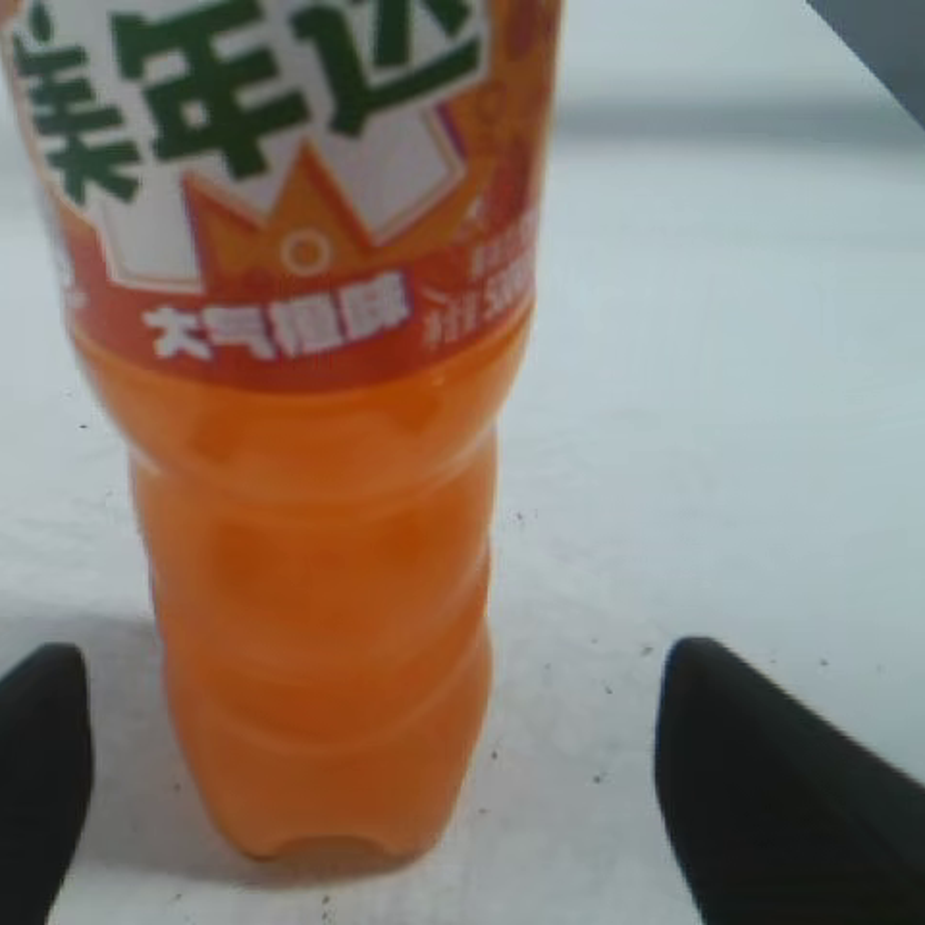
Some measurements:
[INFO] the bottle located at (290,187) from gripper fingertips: 6.8 cm
